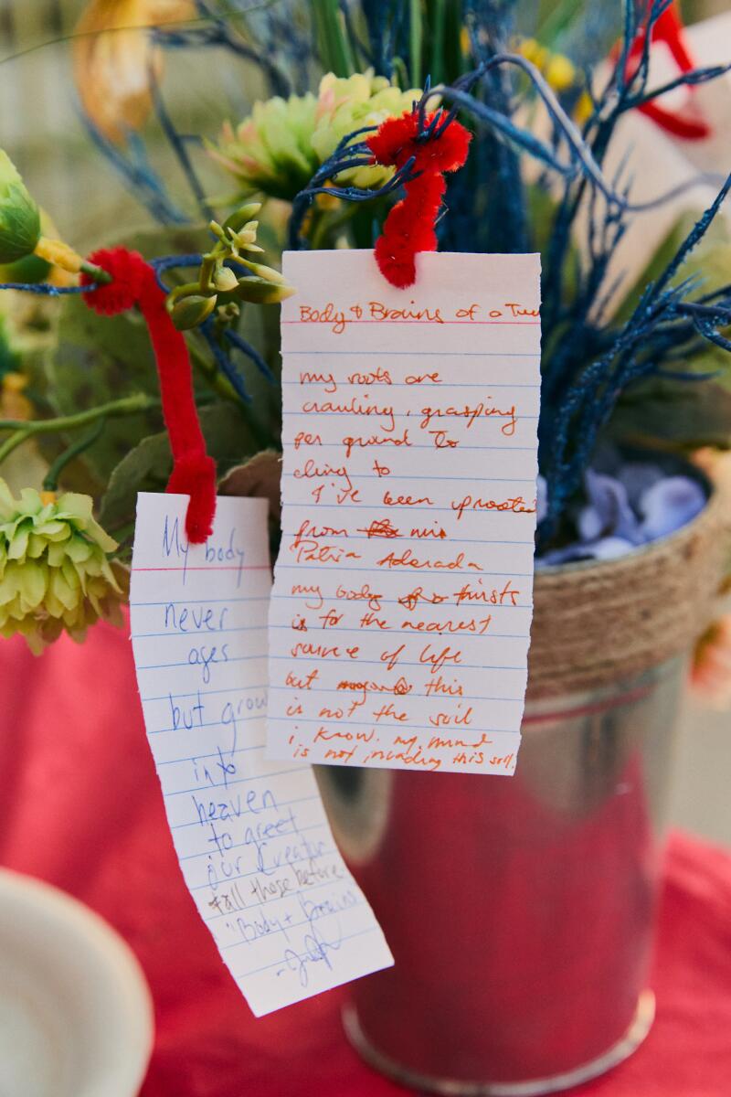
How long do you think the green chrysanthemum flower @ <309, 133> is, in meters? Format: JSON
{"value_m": 0.04}

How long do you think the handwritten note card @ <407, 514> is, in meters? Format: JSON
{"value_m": 0.11}

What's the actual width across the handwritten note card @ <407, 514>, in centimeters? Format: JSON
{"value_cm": 5}

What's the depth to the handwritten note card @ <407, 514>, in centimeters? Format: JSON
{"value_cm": 33}

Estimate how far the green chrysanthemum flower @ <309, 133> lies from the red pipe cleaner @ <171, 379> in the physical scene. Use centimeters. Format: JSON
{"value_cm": 6}

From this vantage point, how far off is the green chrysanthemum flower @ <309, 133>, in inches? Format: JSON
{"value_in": 13}

